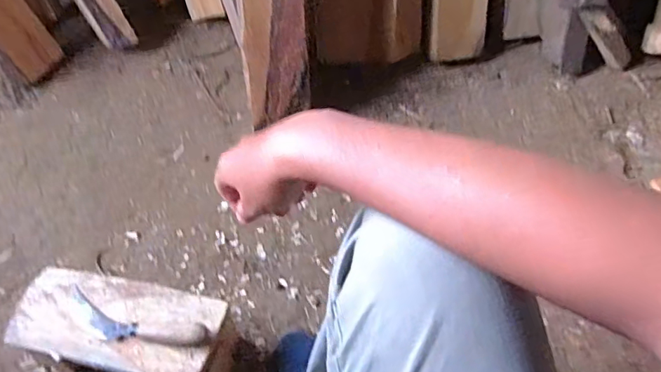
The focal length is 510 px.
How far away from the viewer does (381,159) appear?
0.33 metres

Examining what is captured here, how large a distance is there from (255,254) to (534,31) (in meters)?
0.84

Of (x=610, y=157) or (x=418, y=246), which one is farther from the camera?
(x=610, y=157)

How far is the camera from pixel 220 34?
124.8cm

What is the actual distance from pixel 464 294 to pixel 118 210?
76.8 centimetres

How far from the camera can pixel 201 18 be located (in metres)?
1.26

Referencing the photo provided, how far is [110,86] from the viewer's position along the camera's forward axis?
113.0 centimetres

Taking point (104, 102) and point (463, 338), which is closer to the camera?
point (463, 338)

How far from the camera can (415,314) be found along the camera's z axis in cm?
32.8

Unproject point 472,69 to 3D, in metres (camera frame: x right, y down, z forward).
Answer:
(0.326, -0.268, 1.181)

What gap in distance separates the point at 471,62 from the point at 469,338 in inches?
37.79

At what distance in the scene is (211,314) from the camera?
2.256 ft

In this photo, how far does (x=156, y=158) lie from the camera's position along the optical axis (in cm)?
101.7

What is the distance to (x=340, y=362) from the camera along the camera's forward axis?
0.37 meters

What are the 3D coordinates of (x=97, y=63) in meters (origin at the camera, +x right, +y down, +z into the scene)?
(-0.533, -0.280, 1.178)

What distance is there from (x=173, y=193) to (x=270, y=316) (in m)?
0.31

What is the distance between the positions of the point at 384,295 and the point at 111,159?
82.0cm

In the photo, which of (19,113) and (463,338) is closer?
(463,338)

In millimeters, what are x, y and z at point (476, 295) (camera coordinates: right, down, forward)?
(92, 69, 324)

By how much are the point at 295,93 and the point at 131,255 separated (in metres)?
0.42

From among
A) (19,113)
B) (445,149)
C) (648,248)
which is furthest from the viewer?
(19,113)

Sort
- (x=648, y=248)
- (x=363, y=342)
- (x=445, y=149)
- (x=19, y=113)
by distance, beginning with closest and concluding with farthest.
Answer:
(x=648, y=248)
(x=445, y=149)
(x=363, y=342)
(x=19, y=113)

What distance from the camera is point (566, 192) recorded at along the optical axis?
0.28m
